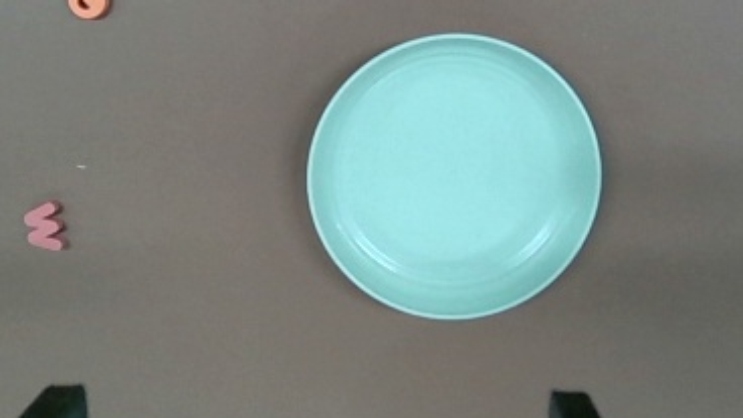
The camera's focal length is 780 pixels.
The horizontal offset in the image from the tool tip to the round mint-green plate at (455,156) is 7 cm to the right.
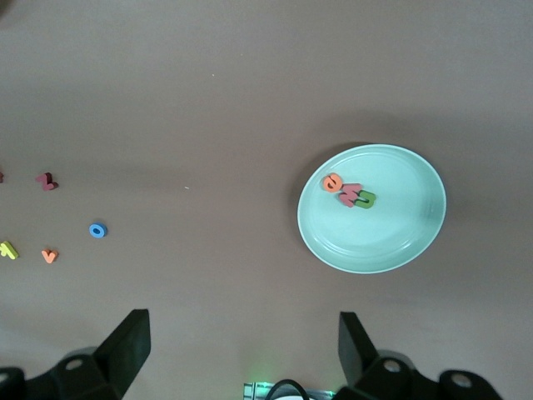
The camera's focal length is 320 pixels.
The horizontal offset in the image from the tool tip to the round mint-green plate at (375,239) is 17 cm to the right.
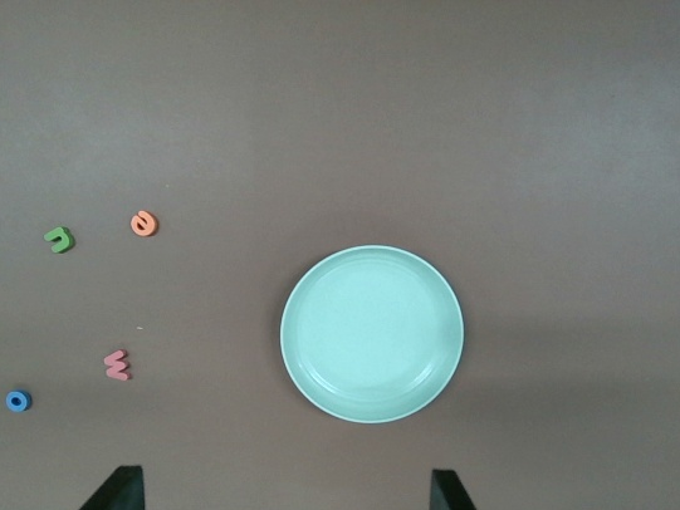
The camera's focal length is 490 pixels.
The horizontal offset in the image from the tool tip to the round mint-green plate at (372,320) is 7 cm to the right.
